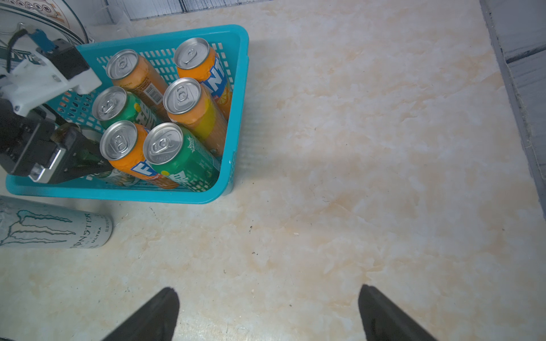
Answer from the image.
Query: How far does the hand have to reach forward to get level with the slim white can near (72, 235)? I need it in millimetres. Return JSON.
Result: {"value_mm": 157}
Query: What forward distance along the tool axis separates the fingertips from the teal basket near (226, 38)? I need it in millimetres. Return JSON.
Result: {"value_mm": 292}
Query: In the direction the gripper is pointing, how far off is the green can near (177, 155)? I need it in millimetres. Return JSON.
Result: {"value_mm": 150}
